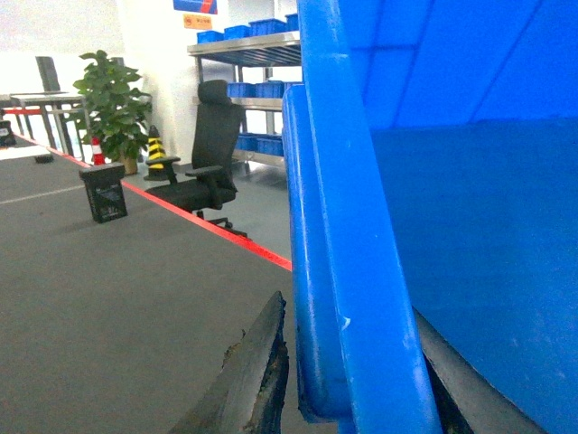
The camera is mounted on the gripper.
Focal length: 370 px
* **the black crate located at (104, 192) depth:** 92.5cm.
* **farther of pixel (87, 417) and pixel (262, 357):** Pixel (87, 417).
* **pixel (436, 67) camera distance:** 23.8cm.
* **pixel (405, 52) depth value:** 22.4cm.
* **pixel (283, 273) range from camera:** 69.2cm.
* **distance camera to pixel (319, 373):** 7.3cm.
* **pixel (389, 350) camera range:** 7.0cm.
